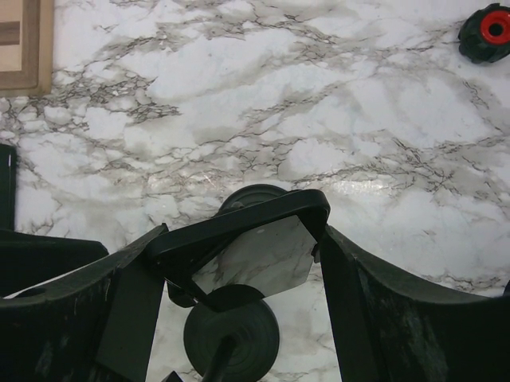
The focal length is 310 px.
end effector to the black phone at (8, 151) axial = 22.0 cm.
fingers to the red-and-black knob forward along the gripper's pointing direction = 25.6 cm.
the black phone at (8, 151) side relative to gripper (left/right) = Left.
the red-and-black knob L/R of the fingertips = Right.
